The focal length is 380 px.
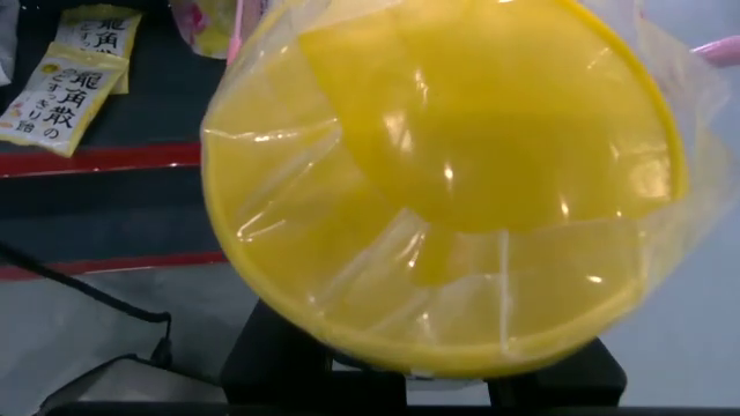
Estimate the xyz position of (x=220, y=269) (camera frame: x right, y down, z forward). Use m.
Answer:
(-0.407, 0.164, 1.043)

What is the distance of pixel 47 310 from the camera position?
0.97m

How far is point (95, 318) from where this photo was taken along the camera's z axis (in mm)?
970

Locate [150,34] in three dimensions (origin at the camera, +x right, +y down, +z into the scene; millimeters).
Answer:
(-399, -323, 693)

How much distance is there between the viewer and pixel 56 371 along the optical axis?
36.45 inches

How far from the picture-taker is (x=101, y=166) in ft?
1.99

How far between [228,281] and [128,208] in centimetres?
31.8

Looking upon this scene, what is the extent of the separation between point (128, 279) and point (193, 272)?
0.546ft

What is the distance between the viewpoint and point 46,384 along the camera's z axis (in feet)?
3.00

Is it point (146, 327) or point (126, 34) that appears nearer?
point (126, 34)

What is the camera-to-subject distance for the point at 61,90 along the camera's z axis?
607mm

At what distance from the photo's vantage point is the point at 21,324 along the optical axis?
953mm

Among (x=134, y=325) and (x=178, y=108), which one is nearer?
(x=178, y=108)

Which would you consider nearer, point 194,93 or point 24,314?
point 194,93

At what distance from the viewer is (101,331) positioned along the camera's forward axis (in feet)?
3.15

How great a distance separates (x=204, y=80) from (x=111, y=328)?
708mm

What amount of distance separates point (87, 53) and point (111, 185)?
0.45m

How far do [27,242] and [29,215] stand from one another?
6.9cm

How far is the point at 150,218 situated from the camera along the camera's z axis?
0.99 meters

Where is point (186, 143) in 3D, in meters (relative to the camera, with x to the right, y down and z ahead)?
(-0.300, -0.109, 0.626)

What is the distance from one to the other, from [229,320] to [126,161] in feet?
1.74
